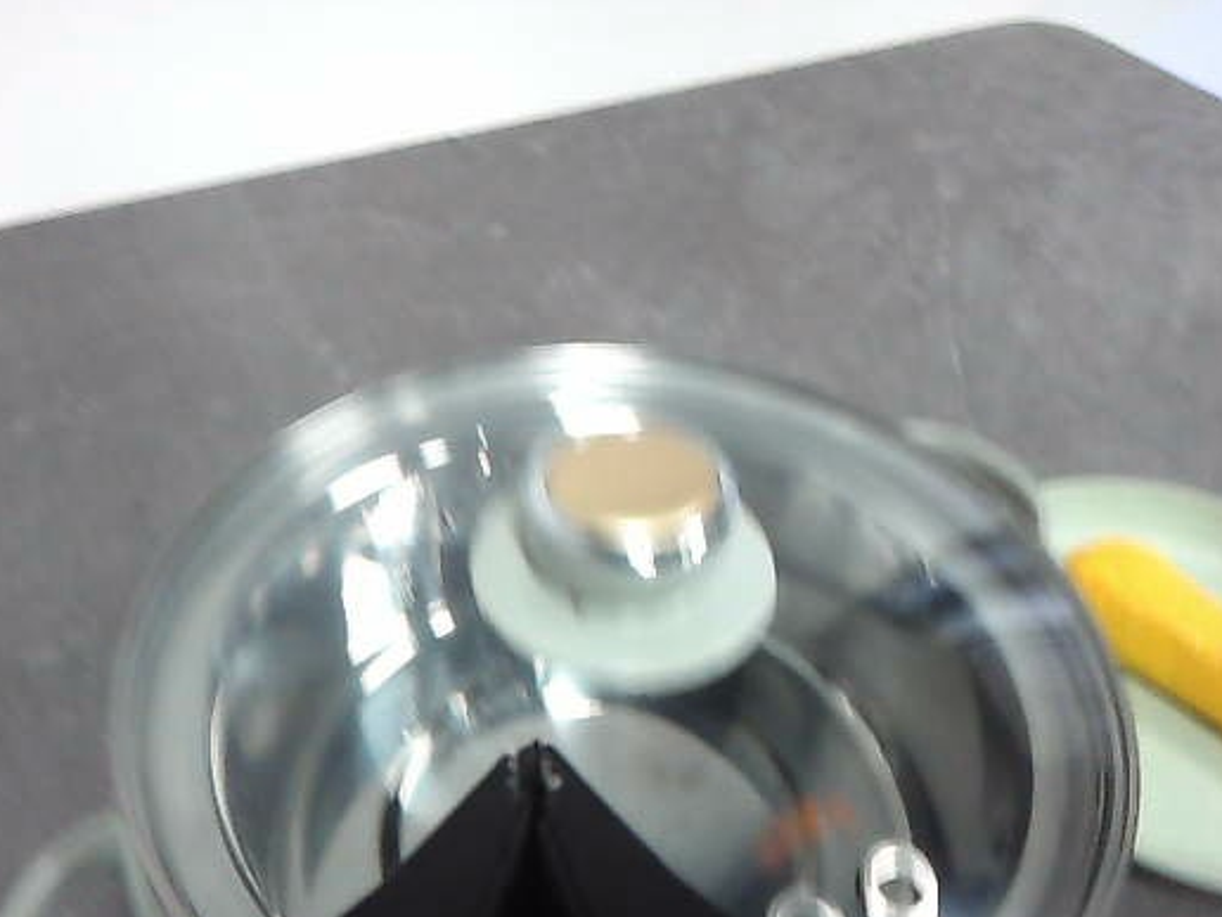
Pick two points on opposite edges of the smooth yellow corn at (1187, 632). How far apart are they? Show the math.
Actual span ≈ 3.9 cm
Opposite edges: (1154, 681), (1213, 595)
Span in the image = √((1213 - 1154)² + (681 - 595)²) = 104 px
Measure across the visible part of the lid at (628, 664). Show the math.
Actual span ≈ 23.9 cm
Opposite edges: (122, 658), (1110, 671)
Span in the image = √((1110 - 122)² + (671 - 658)²) = 988 px
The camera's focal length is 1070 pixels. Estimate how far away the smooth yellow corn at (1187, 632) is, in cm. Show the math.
Depth = focal length × actual span / span in the image = 1070 × 3.9 / 104 = 40.1 cm
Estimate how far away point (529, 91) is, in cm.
75.1
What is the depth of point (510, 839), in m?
0.105
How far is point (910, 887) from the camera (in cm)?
21.7
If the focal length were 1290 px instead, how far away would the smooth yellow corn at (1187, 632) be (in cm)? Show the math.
Depth = focal length × actual span / span in the image = 1290 × 3.9 / 104 = 48.4 cm
